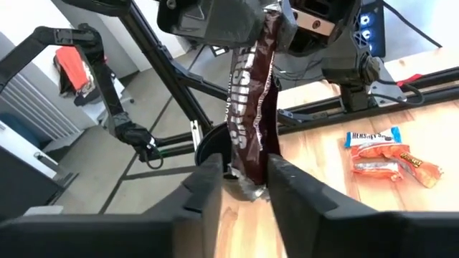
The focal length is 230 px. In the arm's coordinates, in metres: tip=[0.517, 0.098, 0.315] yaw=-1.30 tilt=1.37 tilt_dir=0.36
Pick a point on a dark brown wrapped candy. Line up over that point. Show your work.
Dark brown wrapped candy: at (250, 107)
Spot straight below the gripper: (250, 166)
Gap right in the picture: about 0.011 m
Gap up in the picture: about 0.009 m
Picture right, in the arm's axes = (cos(yaw), sin(yaw)) = (cos(-1.30), sin(-1.30)) = (0.267, -0.964)
Picture up, in the arm's axes = (-sin(yaw), cos(yaw)) = (0.964, 0.267)
Move = gap right * picture right + gap up * picture up = 0.011 * (0.267, -0.964) + 0.009 * (0.964, 0.267) = (0.012, -0.008) m
New position = tip + move = (0.517, 0.098) + (0.012, -0.008) = (0.529, 0.090) m
Length of the move = sqrt(0.012^2 + (-0.008)^2) = 0.014 m
Lined up already (within 0.02 m)? 0.014 < 0.02, so yes
